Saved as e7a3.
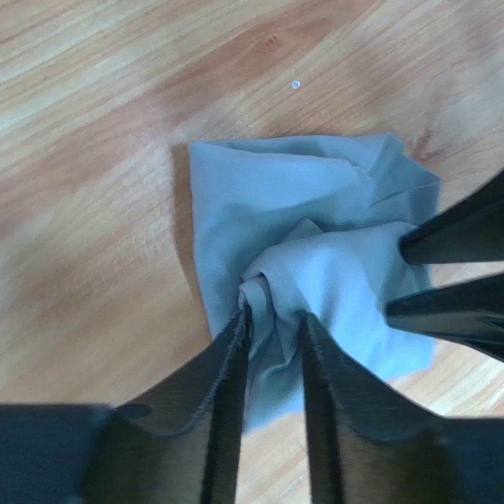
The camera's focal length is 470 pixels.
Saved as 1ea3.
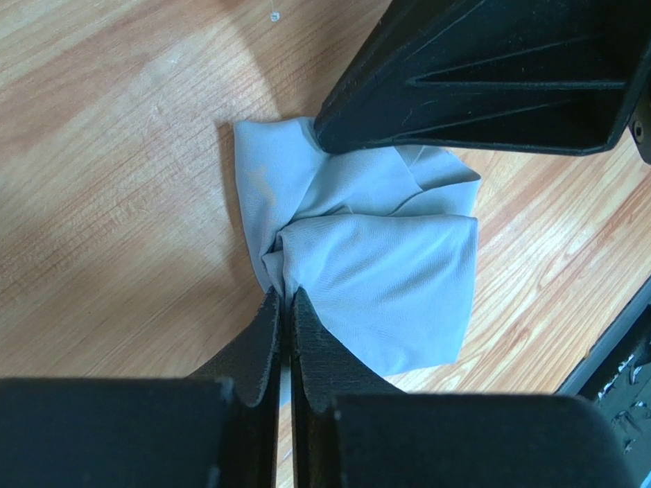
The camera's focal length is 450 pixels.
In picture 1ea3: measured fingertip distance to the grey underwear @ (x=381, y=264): 0.034m.
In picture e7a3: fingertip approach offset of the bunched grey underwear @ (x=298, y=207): 0.037m.
